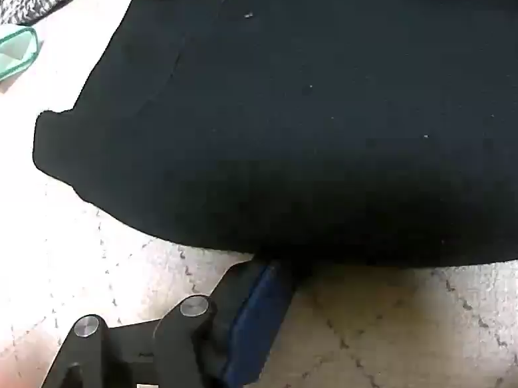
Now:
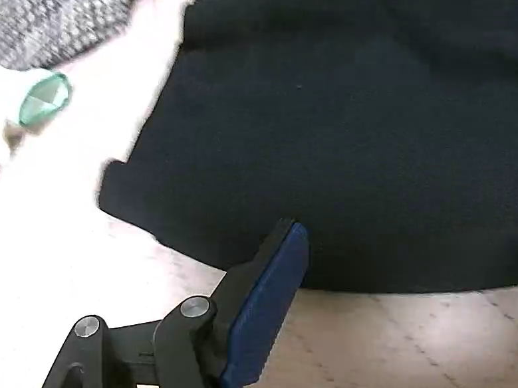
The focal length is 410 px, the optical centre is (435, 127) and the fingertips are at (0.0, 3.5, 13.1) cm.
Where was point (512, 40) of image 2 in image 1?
out of view
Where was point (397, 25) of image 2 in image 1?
out of view
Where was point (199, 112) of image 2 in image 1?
[152, 56]
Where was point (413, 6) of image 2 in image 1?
out of view
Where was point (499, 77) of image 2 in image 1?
[503, 7]
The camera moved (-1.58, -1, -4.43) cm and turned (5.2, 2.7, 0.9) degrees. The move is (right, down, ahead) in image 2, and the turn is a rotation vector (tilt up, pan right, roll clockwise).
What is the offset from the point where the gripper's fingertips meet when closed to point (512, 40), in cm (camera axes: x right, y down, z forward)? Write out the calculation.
In image 1: out of view, so can't triangulate
Estimated depth ≈ 22.9 cm
Right of the camera ≈ 4.4 cm
Down from the camera ≈ -5.0 cm
From the fingertips = (right, down, depth) − fingertips = (4.4, -5.0, 22.9) − (0.0, 3.5, 13.1) = (4.4, -8.5, 9.8) cm
Would the fingertips close on that exact spot? no
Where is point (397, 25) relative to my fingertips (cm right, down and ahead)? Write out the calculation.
In image 1: out of view, so can't triangulate
Estimated depth ≈ 24.1 cm
Right of the camera = (x − centre x) × depth / focal length = (397 − 435) × 24.1 / 410 = -2.2 cm
Down from the camera = (y − centre y) × depth / focal length = (25 − 127) × 24.1 / 410 = -6.0 cm
From the fingertips = (right, down, depth) − fingertips = (-2.2, -6.0, 24.1) − (0.0, 3.5, 13.1) = (-2.2, -9.5, 11.0) cm
Would the fingertips close on that exact spot? no
